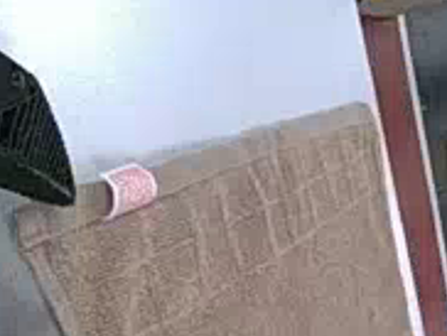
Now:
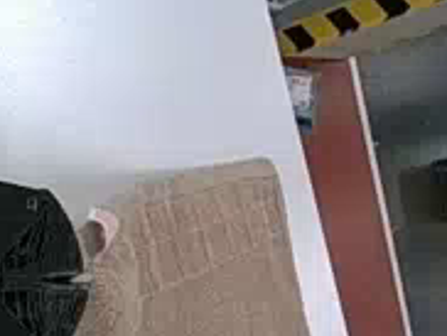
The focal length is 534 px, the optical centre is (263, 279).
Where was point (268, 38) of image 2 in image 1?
out of view
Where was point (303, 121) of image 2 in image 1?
hidden
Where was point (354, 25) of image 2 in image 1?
out of view
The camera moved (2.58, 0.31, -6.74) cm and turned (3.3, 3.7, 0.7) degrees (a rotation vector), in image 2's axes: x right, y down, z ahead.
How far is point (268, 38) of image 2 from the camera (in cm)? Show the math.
In image 1: out of view, so can't triangulate
Depth by eye ~ 51.5 cm
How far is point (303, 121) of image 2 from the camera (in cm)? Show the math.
In image 1: hidden, so can't triangulate
Depth by eye ~ 211.0 cm
